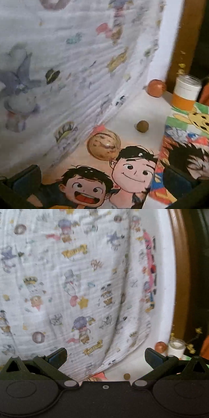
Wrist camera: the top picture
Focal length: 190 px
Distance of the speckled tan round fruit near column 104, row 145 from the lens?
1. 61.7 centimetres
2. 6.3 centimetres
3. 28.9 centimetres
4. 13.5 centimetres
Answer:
3.
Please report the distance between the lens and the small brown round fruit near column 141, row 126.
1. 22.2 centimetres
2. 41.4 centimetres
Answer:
2.
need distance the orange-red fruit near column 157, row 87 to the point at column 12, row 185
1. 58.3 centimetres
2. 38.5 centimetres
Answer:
1.
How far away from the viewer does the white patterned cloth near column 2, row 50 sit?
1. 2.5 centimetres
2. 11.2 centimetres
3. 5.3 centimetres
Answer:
2.
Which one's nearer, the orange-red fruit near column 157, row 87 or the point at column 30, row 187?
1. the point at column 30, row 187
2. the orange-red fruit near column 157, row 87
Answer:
1.
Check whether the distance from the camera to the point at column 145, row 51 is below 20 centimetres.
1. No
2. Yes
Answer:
1.
